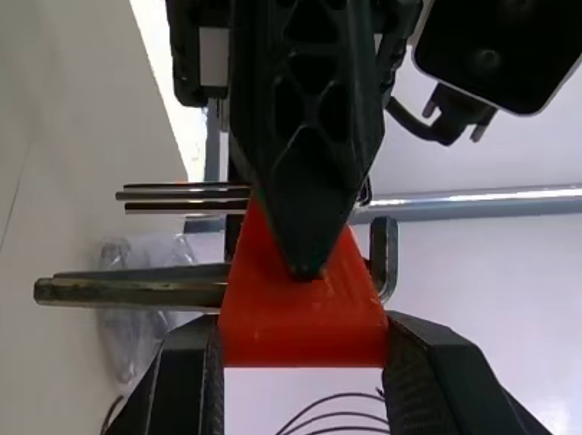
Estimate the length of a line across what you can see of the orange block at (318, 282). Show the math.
Physical size ≈ 2.5 cm
Edge pixels: (227, 282), (372, 282)
Size in the image = 372 - 227 = 145 px
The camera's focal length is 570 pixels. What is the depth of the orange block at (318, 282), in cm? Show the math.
Depth = focal length · physical size / size in the image = 570 · 2.5 / 145 = 9.8 cm
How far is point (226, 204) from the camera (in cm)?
14.4
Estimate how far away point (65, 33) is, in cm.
47.9
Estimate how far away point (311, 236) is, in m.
0.094
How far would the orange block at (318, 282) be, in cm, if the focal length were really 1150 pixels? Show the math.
Depth = focal length · physical size / size in the image = 1150 · 2.5 / 145 = 19.8 cm
